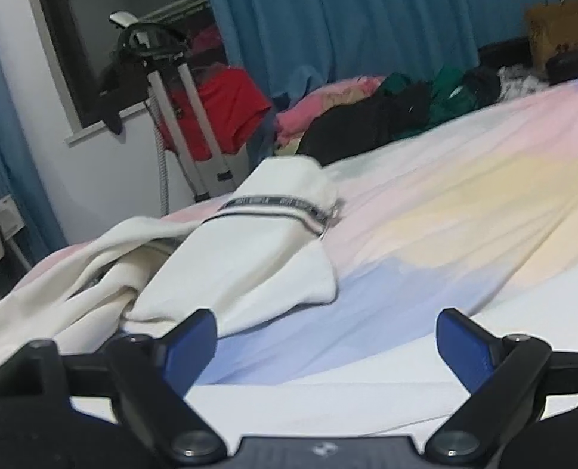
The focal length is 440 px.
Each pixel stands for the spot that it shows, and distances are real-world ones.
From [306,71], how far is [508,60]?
2.918 ft

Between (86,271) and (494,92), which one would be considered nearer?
(86,271)

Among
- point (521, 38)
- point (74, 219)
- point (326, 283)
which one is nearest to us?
point (326, 283)

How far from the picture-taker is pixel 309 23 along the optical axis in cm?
166.1

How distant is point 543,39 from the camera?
1408 mm

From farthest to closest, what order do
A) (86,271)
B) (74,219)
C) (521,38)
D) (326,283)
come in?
(74,219) > (521,38) > (86,271) > (326,283)

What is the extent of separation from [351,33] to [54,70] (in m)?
1.40

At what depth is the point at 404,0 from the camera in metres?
1.65

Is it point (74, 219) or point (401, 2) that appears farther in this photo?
point (74, 219)

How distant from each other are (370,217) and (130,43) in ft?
3.19

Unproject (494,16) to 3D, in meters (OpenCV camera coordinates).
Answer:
(0.887, -0.961, 1.638)

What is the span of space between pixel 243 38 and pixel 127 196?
3.044 feet

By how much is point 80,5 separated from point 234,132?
1157mm

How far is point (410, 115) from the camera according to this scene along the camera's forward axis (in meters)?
1.29

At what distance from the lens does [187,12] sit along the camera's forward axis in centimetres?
180.8

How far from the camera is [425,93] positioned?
135.4cm

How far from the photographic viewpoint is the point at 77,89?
1.94 meters

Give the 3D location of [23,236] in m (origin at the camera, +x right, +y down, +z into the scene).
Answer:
(-1.371, 0.021, 2.000)

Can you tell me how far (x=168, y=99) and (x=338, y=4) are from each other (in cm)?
86.7

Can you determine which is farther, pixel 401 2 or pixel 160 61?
pixel 401 2

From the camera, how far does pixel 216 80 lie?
1463 millimetres

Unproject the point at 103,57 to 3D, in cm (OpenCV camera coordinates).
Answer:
(-91.2, -84.0, 189.7)

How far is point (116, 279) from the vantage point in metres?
0.52
